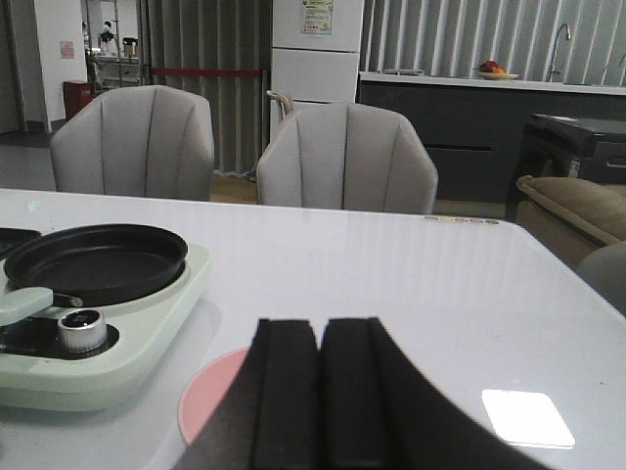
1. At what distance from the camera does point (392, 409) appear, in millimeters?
about 78 mm
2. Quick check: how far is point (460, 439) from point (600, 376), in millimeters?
about 488 mm
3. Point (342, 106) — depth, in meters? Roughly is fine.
about 1.25 m
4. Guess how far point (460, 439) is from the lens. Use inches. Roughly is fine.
about 3 in
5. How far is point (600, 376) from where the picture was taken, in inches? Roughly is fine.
about 19 in
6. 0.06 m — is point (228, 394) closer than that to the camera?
nope
